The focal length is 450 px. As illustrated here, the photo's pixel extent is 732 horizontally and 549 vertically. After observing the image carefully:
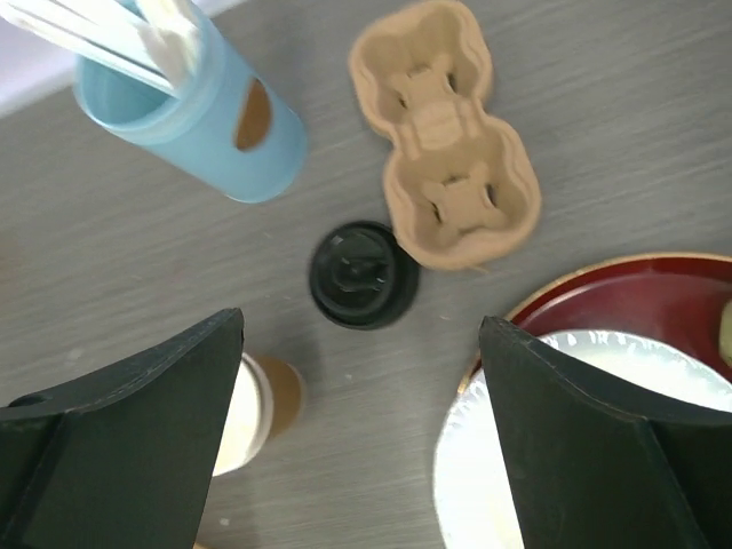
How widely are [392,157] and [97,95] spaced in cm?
21.8

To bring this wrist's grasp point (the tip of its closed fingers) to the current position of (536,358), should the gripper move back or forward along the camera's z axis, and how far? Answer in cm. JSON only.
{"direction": "back", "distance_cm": 4.6}

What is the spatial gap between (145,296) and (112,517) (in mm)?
420

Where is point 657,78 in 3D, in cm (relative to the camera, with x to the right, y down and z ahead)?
(22.8, -15.4, 34.9)

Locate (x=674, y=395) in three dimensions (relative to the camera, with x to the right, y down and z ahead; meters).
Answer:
(0.194, 0.077, 0.280)

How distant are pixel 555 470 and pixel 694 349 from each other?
0.937 feet

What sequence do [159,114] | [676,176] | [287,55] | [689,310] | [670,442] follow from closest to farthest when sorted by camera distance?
1. [670,442]
2. [159,114]
3. [689,310]
4. [676,176]
5. [287,55]

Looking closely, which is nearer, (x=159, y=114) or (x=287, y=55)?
(x=159, y=114)

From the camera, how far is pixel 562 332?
0.986 ft

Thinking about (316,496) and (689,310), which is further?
(316,496)

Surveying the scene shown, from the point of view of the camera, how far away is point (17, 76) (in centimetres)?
55.8

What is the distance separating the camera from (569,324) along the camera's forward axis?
1.085 ft

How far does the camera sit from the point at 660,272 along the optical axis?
316mm

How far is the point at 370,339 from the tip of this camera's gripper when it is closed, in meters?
0.23

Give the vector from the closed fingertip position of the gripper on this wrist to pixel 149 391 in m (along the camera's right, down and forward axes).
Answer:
(-0.040, 0.005, -0.061)

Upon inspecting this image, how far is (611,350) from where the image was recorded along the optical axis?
0.964 ft

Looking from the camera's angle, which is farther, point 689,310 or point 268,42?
point 268,42

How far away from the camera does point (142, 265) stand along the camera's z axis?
1.518ft

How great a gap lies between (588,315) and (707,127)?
0.17m

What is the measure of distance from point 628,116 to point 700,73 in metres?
0.06

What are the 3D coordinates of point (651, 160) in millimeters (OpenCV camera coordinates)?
(218, -87, 341)

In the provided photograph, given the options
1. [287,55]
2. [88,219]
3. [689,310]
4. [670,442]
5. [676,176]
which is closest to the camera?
[670,442]

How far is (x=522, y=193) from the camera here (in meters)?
0.31

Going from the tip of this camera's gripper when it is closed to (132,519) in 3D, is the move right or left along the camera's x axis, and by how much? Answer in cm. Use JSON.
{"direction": "left", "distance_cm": 4.1}

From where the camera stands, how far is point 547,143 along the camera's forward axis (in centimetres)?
36.4

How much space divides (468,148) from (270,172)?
17.2 cm

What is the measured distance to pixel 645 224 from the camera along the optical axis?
335 mm
